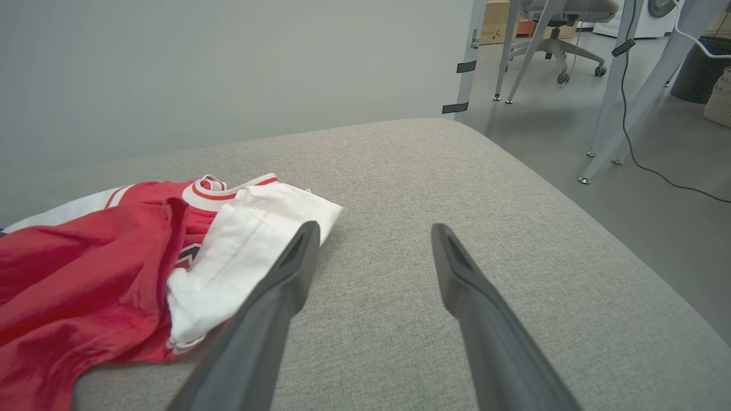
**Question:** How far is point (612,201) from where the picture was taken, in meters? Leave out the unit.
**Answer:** 0.891

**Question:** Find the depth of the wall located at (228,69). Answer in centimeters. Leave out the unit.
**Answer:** 53.6

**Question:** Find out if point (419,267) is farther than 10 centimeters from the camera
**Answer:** yep

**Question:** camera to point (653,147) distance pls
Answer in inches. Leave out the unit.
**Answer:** 44.3

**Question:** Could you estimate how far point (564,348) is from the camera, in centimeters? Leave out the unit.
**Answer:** 17.5

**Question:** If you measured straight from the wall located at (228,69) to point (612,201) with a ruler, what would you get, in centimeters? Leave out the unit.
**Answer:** 116.0

